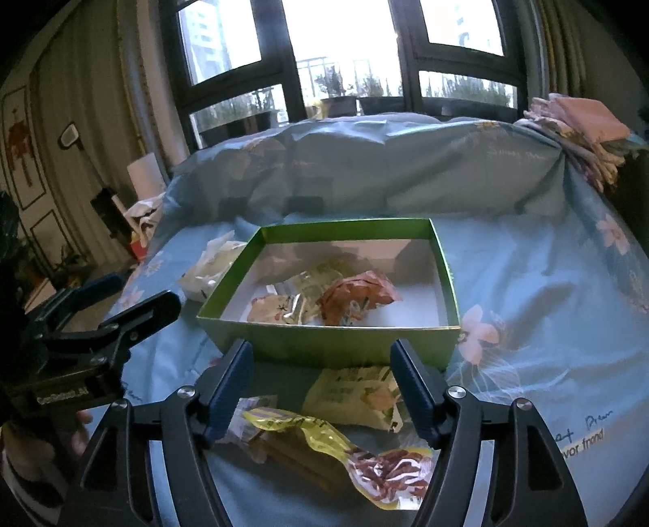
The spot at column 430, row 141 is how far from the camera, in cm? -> 47.0 centimetres
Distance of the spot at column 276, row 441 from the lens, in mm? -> 184 millimetres
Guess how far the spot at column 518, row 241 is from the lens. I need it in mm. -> 350 millimetres
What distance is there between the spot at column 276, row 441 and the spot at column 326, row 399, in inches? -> 2.4 inches
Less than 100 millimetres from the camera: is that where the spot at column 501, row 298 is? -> no
